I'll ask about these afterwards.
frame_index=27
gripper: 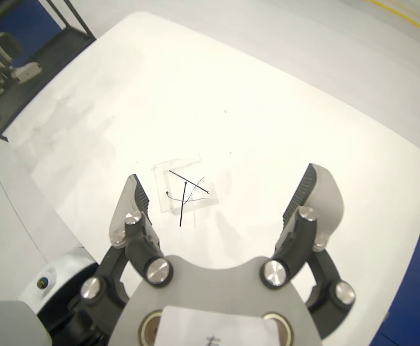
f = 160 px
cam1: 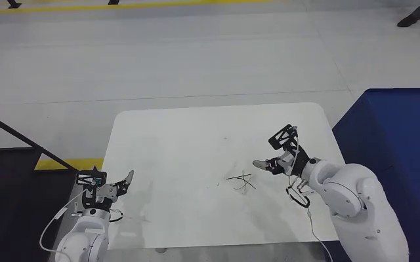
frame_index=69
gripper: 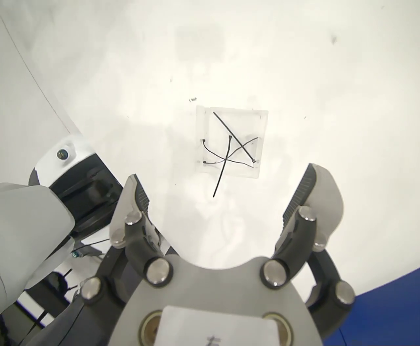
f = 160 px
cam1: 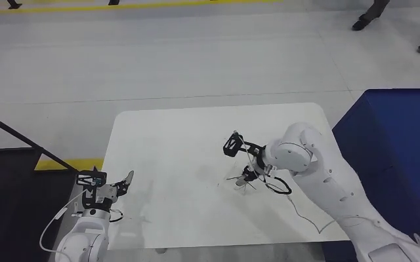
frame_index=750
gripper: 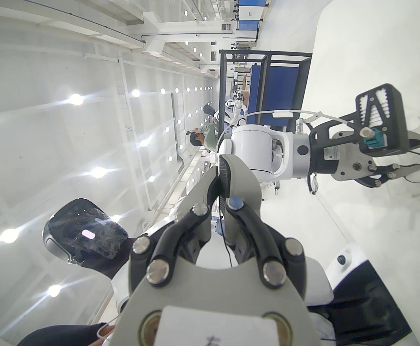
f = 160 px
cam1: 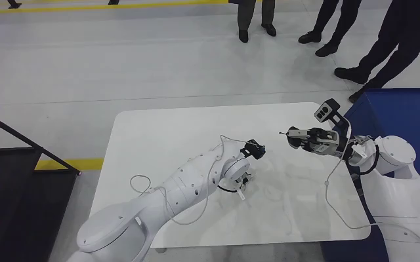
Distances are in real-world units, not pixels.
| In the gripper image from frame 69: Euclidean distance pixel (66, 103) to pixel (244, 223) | 390mm |
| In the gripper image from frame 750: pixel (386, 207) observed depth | 276mm |
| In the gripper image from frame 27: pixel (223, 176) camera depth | 326mm |
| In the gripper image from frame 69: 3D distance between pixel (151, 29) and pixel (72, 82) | 169mm |
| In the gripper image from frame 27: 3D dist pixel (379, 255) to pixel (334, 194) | 329mm |
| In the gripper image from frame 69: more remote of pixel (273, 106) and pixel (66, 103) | pixel (66, 103) |
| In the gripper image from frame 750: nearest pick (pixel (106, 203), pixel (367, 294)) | pixel (367, 294) |
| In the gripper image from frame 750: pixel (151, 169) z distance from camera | 5434mm |
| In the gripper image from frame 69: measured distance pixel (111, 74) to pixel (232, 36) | 195mm |
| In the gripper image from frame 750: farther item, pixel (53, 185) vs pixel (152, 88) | pixel (152, 88) |
